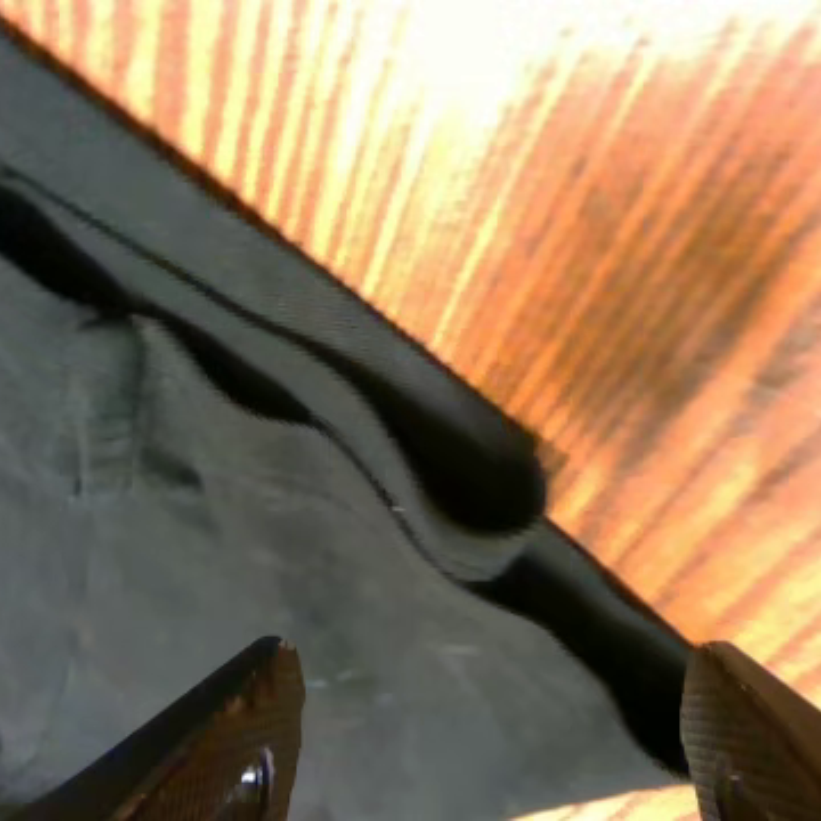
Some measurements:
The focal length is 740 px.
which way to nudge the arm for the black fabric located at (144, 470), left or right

left

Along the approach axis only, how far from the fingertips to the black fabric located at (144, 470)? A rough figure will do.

around 7 cm

